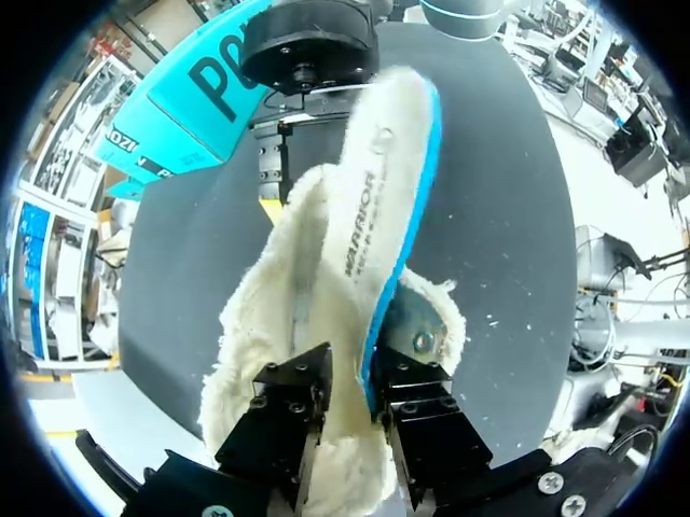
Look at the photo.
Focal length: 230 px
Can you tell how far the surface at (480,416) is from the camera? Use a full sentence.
The distance between the lens and the surface at (480,416) is 143 millimeters.
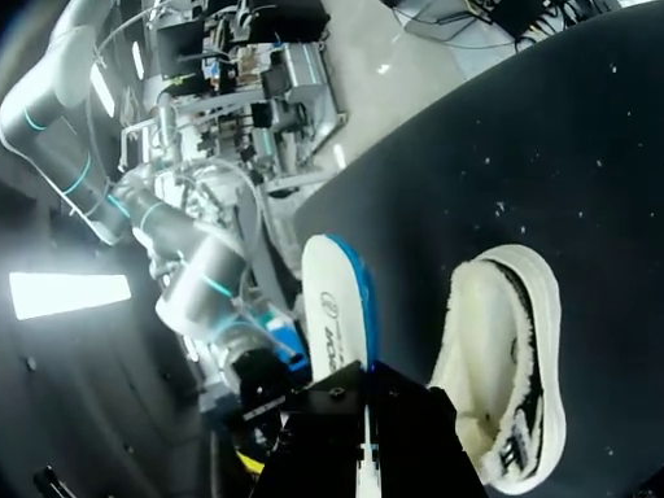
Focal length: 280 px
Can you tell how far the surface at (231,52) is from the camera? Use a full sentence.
The distance between the lens and the surface at (231,52) is 1592 millimeters.
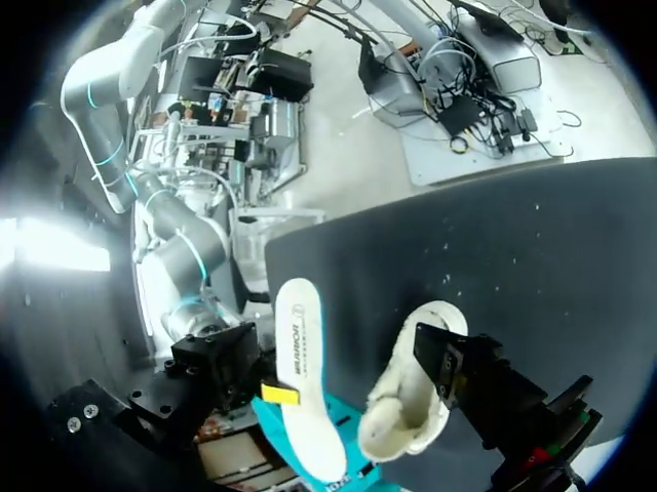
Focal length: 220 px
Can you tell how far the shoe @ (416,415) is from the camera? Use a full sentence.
The distance between the lens and the shoe @ (416,415) is 236 millimeters.
